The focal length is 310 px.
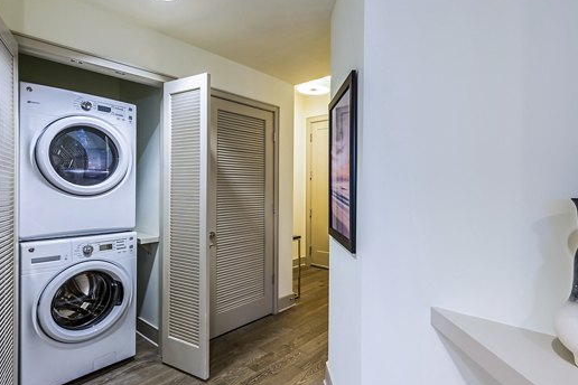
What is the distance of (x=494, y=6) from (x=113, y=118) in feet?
7.61

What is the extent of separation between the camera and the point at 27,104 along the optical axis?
190cm

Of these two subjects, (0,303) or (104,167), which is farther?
(104,167)

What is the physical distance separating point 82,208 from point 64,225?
144 mm

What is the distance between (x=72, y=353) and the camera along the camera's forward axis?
2.05 metres

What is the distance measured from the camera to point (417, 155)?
3.90 ft

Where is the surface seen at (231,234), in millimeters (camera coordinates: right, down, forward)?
(-539, 398, 2907)

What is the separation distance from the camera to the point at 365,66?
51.3 inches

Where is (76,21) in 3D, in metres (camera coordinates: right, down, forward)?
(-1.30, -1.05, 1.98)

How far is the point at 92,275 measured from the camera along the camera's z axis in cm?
218

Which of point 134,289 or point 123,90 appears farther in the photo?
point 123,90

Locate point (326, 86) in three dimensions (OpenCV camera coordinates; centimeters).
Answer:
(53, -147, 427)

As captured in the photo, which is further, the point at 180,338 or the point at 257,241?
the point at 257,241

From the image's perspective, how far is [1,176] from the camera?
59.7 inches

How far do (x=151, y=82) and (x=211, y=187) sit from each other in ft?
3.03

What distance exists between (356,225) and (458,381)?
700mm

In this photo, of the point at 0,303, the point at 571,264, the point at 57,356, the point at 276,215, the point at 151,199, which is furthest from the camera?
the point at 276,215

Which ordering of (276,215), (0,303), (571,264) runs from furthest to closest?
(276,215)
(0,303)
(571,264)

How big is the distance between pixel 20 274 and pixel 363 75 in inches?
86.6

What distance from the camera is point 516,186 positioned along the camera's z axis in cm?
97

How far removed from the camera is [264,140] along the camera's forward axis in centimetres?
316

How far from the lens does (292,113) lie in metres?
3.43

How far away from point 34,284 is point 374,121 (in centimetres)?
217
